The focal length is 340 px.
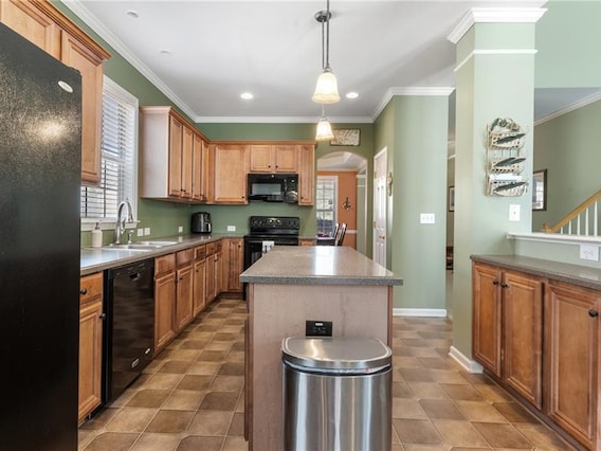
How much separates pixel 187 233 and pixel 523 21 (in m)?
4.64

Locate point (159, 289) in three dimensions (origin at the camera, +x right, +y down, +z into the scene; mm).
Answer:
(-1128, 510, 2659)

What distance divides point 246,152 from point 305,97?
4.18 ft

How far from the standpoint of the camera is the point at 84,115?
79.1 inches

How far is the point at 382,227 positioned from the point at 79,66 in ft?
12.8

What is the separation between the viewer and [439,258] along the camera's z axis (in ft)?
14.2

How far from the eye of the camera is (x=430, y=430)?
1.96 meters

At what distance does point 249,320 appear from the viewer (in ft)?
5.18

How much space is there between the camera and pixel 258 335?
1.57 m

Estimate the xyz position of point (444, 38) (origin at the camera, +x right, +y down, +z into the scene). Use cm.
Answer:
(128, -166, 307)

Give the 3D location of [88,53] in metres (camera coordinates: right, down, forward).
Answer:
(-1.35, -1.09, 2.10)

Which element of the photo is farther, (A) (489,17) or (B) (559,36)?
(B) (559,36)

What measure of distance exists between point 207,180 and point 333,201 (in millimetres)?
5521

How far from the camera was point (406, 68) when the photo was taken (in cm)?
365

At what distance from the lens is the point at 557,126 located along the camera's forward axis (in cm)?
524

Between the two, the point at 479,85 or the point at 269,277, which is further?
the point at 479,85

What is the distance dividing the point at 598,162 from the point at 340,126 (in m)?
3.44

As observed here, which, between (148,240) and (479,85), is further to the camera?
(148,240)

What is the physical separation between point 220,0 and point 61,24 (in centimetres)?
114

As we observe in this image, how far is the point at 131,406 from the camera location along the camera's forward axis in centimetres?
209

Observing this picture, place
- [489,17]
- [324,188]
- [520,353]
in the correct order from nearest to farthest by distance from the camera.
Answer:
[520,353]
[489,17]
[324,188]

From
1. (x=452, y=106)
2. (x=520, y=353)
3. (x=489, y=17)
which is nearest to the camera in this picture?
(x=520, y=353)

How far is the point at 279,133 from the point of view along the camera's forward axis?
5507 mm
